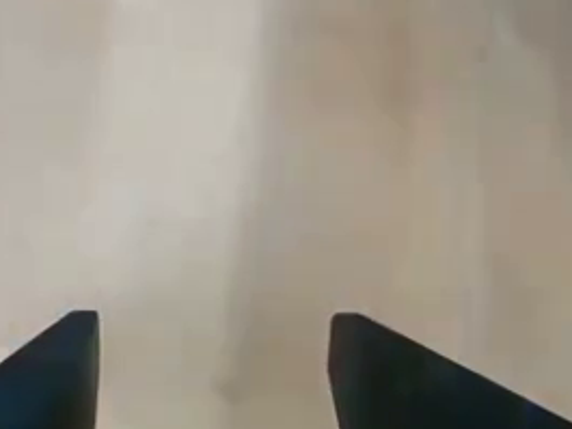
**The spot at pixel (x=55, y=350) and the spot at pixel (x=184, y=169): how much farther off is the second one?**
5.1 in

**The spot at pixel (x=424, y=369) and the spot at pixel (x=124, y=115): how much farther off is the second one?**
5.0 in

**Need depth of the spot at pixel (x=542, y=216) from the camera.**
9.1 in

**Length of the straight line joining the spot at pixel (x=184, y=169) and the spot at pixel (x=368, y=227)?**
2.3 in

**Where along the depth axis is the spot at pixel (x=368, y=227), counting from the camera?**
8.8 in

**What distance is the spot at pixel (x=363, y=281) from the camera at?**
8.7 in

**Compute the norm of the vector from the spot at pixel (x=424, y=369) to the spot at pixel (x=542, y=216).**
6.2 in

